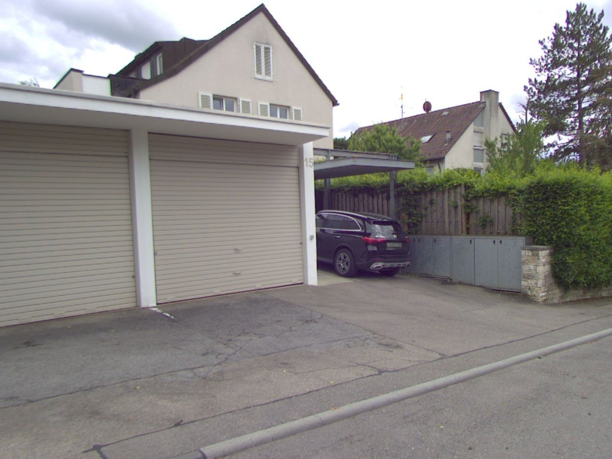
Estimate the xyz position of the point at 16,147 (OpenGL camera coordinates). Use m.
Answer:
(-4.41, 1.20, -7.46)

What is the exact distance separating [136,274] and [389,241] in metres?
6.21

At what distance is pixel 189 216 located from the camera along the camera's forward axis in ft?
30.0

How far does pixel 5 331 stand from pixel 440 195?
35.2 ft

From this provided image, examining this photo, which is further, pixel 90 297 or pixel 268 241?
pixel 268 241

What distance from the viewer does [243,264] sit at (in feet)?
32.5

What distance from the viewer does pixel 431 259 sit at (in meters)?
12.9

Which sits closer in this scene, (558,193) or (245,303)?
(245,303)

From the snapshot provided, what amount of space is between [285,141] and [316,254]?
376 cm

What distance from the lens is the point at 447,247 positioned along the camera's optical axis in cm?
1252

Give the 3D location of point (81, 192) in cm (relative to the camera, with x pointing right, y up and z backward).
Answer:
(-370, 59, -800)

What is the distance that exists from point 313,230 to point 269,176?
1.58 metres

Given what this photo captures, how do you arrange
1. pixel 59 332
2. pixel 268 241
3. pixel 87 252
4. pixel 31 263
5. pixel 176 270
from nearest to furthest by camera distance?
1. pixel 59 332
2. pixel 31 263
3. pixel 87 252
4. pixel 176 270
5. pixel 268 241

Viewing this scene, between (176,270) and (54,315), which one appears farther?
(176,270)

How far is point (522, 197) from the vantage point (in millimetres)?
11501

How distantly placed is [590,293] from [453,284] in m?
3.51

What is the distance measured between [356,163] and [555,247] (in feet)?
16.8

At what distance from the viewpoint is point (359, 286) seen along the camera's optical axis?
10.8 metres

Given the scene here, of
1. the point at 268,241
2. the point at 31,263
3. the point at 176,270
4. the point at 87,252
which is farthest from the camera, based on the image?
the point at 268,241

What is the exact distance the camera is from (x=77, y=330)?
6806 mm

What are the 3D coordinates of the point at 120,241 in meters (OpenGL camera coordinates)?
(-3.23, -0.21, -8.41)

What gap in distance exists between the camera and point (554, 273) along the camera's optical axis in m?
10.7

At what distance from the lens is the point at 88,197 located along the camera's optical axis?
318 inches
